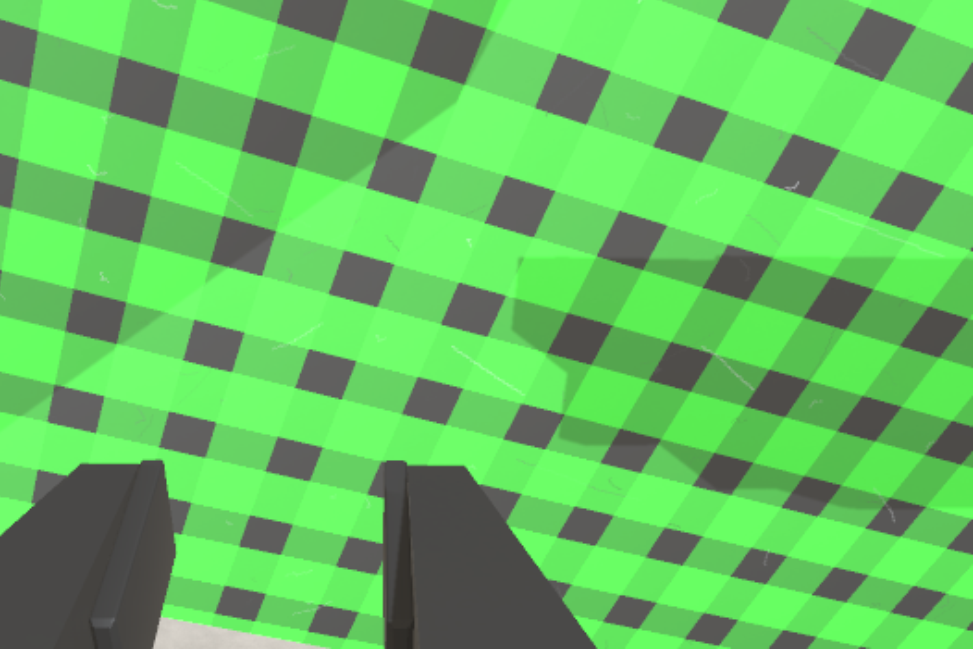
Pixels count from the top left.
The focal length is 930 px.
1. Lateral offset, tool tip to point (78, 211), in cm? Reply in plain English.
My estimate is 3.6 cm to the left.
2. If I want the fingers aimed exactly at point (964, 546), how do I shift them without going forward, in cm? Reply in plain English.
Slide 13.0 cm to the right and 7.7 cm down.
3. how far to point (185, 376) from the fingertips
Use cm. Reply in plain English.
Close to 7.5 cm.
